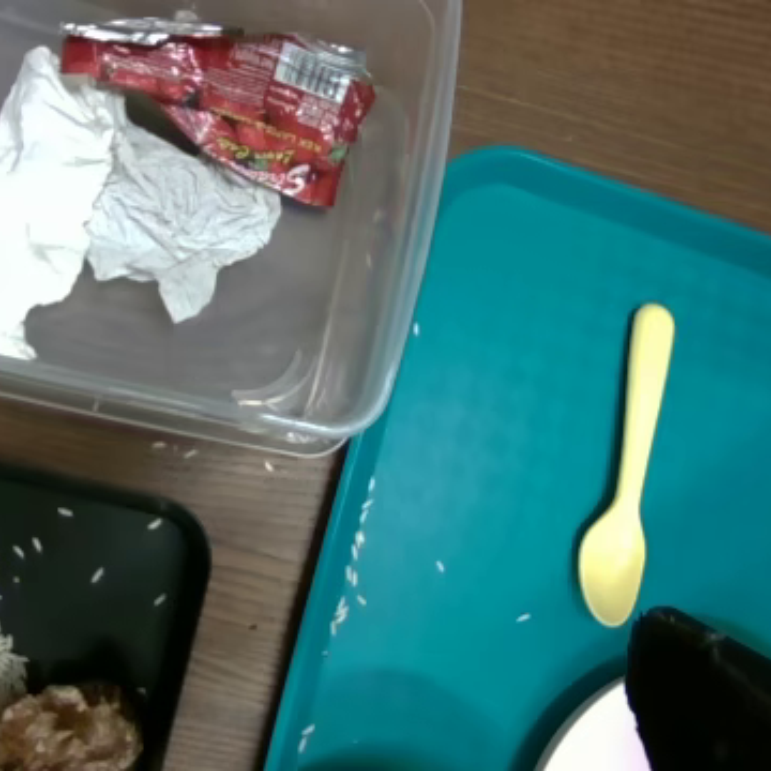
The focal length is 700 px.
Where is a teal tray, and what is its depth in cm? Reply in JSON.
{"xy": [461, 660], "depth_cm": 32.4}
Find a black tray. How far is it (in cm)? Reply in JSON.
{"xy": [91, 630], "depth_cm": 30.2}
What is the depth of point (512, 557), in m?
0.334
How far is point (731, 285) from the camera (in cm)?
37.1
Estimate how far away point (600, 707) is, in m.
0.314
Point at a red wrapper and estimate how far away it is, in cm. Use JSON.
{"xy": [266, 95], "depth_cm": 31.6}
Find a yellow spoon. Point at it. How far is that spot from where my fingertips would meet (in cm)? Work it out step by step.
Where the fingertips would meet: at (292, 633), depth ≈ 9.5 cm
Yellow spoon: at (613, 538), depth ≈ 33.0 cm
Forward = object depth − fingertip depth = 33.0 − 9.5 = 23.5 cm
Right of the fingertips ≈ 15.1 cm
Down from the fingertips ≈ 3.8 cm
Straight-line distance = √(forward² + right² + down²) = √(23.5² + 15.1² + 3.8²) = 28.2 cm
